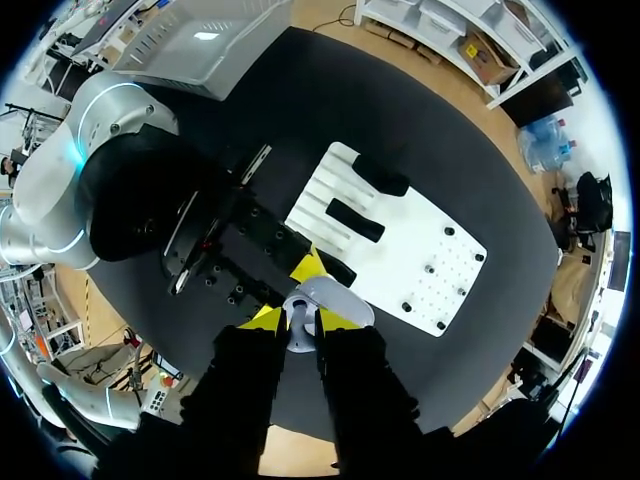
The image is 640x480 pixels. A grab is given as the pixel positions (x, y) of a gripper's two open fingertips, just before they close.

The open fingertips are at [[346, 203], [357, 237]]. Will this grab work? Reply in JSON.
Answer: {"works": false, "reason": "too_narrow"}

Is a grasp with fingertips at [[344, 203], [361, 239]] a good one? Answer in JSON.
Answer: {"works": false, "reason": "too_narrow"}

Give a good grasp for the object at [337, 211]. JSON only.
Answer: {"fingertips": [[342, 235], [360, 205]]}

